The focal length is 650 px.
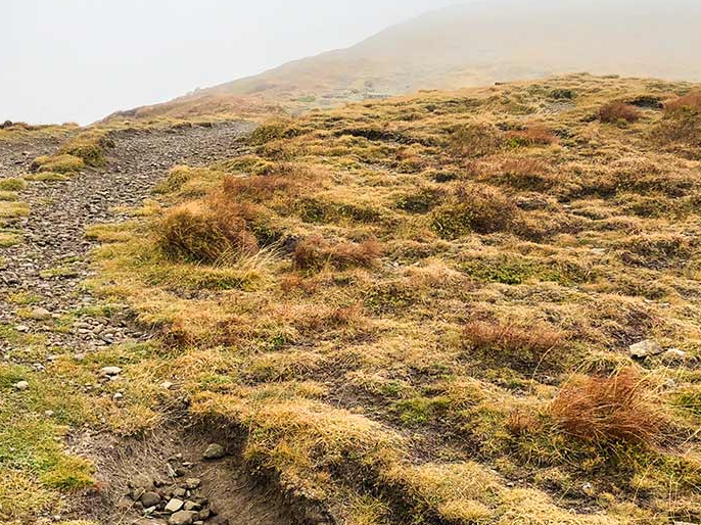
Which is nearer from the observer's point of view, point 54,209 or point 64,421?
point 64,421

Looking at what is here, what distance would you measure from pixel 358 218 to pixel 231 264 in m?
4.87

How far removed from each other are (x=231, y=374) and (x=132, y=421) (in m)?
1.85

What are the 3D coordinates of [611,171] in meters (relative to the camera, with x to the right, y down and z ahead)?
(9.54, -3.35, 22.69)

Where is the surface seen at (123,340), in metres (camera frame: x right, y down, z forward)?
(-4.25, 1.49, 13.04)

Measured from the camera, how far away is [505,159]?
24.6 meters

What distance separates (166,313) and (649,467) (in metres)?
9.68

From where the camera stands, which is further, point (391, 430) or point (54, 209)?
point (54, 209)

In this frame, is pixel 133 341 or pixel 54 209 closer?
pixel 133 341

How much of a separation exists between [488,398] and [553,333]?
2.61 metres

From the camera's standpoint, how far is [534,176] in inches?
889

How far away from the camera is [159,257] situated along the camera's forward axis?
1718cm

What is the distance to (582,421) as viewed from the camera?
30.2 feet

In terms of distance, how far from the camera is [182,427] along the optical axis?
1049 centimetres

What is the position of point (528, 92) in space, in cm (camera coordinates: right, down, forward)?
(1131, -1075, 3997)

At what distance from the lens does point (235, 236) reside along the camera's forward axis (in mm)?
17813

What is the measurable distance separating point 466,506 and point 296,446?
261 cm

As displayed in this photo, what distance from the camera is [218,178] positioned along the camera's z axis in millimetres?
25456

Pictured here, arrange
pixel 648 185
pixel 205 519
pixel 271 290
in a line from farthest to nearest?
pixel 648 185
pixel 271 290
pixel 205 519

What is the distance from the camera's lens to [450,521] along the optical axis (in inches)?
310

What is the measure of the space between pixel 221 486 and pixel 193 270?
7.85 metres

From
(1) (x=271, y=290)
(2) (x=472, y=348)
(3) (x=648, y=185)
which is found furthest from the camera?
(3) (x=648, y=185)

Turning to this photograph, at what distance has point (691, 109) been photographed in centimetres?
2881
